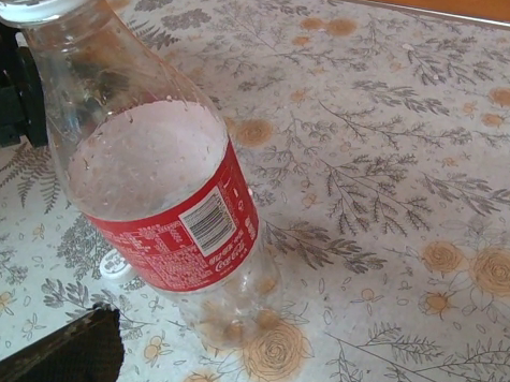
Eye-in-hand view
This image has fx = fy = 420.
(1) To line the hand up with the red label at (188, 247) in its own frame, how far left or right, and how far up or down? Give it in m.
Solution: 0.055 meters left, 0.031 meters down
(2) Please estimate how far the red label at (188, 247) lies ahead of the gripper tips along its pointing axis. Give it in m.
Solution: 0.076 meters
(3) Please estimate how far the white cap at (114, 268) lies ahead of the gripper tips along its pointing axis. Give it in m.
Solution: 0.191 meters
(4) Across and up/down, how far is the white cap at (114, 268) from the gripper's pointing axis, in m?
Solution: 0.157 meters left, 0.133 meters down
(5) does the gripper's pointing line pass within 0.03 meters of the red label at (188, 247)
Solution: no
